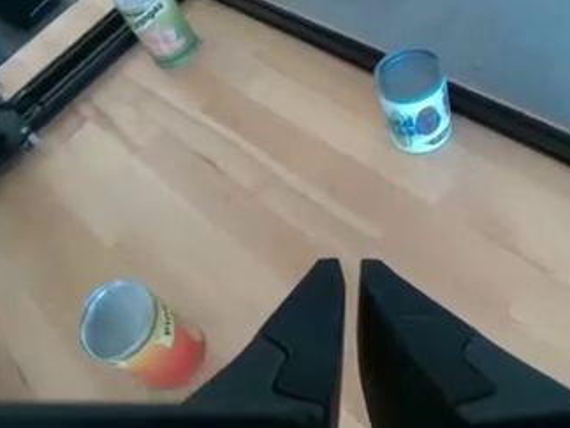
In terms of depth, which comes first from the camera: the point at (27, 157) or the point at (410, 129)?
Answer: The point at (410, 129)
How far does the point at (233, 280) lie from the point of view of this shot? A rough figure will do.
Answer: 56 cm
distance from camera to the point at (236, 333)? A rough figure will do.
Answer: 53 cm
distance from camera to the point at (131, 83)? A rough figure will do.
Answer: 76 cm
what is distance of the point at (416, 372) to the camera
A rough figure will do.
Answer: 7 cm
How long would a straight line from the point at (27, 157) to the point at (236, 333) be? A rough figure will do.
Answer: 41 cm
